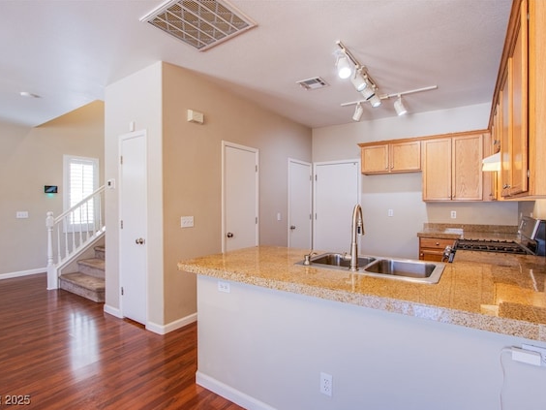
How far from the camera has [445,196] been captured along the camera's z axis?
4.17 metres

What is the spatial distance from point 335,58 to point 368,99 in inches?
27.3

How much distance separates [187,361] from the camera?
2.58 meters

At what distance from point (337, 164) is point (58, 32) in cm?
415

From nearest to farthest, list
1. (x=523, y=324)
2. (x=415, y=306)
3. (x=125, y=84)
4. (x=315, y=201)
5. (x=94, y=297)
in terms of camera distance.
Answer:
(x=523, y=324) < (x=415, y=306) < (x=125, y=84) < (x=94, y=297) < (x=315, y=201)

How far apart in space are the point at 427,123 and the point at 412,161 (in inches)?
26.8

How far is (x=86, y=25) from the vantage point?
8.04ft

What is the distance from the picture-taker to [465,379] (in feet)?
4.14

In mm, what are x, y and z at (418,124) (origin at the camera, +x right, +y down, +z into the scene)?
(2288, -1258, 4614)

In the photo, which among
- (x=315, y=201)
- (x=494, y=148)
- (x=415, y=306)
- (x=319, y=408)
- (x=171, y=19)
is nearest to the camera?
(x=415, y=306)

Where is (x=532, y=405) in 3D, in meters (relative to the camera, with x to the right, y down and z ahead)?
(1.02, 0.78, 1.13)

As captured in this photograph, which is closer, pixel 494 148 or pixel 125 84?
pixel 494 148

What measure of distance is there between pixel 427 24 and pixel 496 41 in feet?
2.35

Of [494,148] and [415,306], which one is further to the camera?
[494,148]

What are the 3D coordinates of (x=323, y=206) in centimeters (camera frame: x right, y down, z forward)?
(96, 4, 556)

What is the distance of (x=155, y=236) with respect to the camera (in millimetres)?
3167

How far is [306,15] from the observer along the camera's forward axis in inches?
88.3

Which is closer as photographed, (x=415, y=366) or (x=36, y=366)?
(x=415, y=366)

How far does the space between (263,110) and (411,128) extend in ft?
7.70

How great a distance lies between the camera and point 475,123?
4191mm

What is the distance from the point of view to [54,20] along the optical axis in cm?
240

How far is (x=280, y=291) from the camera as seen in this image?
181cm

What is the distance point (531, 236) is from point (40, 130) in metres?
7.56
